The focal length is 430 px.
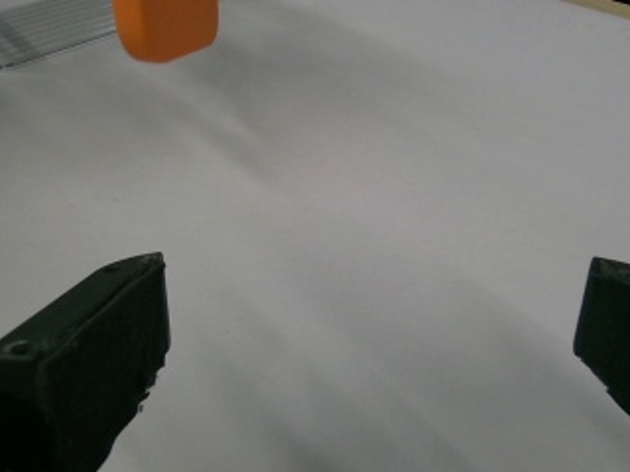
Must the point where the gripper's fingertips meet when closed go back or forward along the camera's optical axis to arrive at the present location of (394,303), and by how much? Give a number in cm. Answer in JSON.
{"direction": "forward", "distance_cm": 4.6}

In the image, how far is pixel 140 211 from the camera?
195 millimetres

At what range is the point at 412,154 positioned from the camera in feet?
0.704

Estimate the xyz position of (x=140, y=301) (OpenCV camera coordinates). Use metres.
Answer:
(-0.030, 0.012, 0.076)

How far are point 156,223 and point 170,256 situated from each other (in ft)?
0.070

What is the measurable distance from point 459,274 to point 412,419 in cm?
6.0

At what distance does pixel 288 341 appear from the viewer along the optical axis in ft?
0.492

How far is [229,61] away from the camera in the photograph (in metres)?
0.284

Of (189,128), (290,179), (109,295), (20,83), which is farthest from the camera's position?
(20,83)

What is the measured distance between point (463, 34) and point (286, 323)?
25.9 centimetres

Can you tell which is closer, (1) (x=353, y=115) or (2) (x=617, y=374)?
(2) (x=617, y=374)

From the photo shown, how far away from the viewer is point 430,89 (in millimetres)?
255

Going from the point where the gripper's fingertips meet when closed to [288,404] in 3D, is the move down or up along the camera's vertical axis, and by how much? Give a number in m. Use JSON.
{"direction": "down", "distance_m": 0.047}

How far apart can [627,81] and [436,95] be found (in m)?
0.121

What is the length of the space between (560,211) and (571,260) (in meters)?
0.028

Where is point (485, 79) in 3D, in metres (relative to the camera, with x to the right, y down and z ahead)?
(0.105, -0.097, 0.260)

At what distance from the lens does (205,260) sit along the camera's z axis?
0.175 metres

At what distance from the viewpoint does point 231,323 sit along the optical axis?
156mm

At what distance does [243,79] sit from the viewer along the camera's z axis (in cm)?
26.8

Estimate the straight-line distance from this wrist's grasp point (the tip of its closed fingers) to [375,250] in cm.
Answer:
6.4

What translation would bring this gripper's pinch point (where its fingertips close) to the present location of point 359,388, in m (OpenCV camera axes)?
(0.002, 0.043, 0.026)

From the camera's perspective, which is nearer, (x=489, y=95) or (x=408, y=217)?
(x=408, y=217)

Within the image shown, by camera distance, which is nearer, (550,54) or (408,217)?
(408,217)

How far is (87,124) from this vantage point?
24.1 centimetres

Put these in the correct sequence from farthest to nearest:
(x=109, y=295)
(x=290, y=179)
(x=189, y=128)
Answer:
1. (x=189, y=128)
2. (x=290, y=179)
3. (x=109, y=295)

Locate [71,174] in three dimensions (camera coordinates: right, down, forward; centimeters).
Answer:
(-12.0, -3.1, 21.4)

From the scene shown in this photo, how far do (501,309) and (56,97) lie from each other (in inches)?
10.72
